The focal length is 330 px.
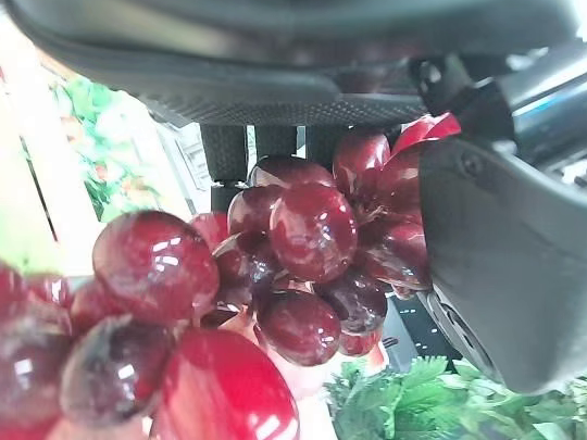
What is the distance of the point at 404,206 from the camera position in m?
0.09

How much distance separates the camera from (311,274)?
3.36 inches

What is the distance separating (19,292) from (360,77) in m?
0.10

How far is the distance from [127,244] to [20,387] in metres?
0.04

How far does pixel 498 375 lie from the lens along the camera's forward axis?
70mm

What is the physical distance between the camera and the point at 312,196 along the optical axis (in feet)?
0.28

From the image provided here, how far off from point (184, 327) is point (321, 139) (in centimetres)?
7.7

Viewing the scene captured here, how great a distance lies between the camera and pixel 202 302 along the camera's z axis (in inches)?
3.44

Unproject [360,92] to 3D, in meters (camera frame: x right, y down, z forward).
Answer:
(0.013, -0.024, 0.063)

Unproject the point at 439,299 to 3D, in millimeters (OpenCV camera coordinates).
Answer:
(37, 20, 82)

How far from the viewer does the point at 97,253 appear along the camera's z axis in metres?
0.09

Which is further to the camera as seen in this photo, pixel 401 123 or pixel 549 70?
pixel 401 123

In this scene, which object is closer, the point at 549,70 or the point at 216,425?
the point at 549,70

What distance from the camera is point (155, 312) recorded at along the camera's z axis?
0.08 m

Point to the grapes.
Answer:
(289,248)

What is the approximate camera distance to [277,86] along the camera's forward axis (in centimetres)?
5.6

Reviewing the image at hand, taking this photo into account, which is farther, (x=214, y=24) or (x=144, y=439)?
(x=144, y=439)
